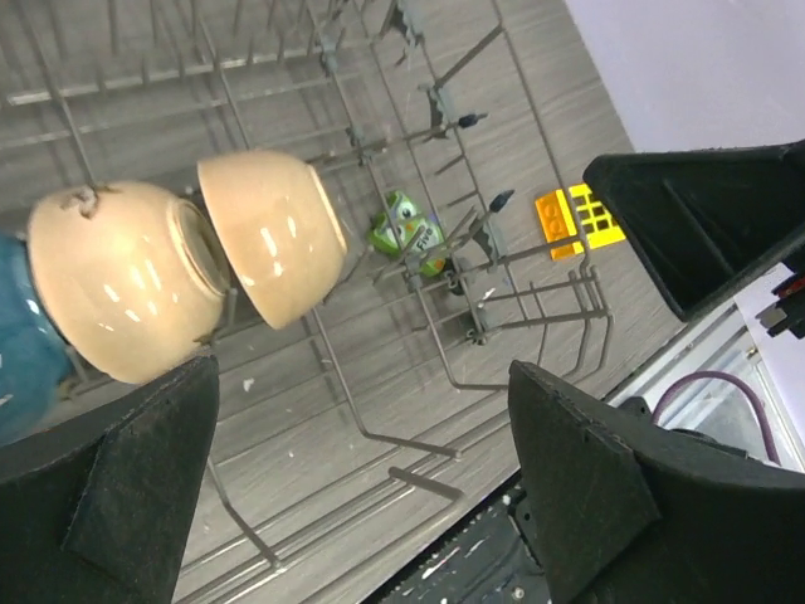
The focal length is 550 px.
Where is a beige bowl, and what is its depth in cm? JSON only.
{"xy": [128, 261], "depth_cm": 26.6}
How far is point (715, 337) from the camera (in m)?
0.63
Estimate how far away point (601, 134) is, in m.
0.61
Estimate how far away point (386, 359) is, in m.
0.46
